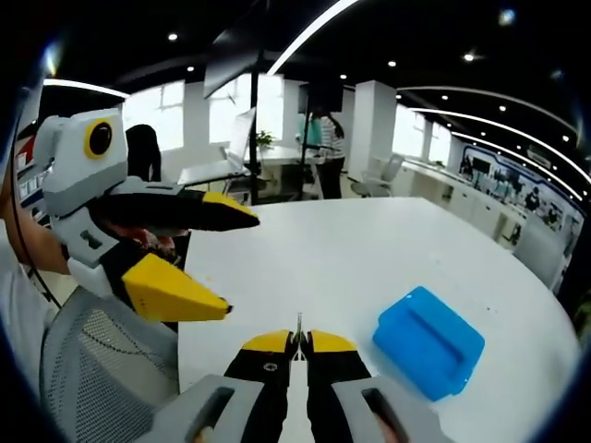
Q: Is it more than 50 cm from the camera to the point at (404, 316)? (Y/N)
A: N
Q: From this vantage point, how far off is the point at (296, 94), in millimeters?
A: Around 3431 mm.
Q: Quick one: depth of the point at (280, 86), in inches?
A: Maybe 127.3 in.
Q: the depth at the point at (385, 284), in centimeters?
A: Close to 35.7 cm.
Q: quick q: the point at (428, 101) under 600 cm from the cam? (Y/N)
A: Y
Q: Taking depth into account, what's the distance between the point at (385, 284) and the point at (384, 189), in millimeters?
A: It's about 1952 mm.
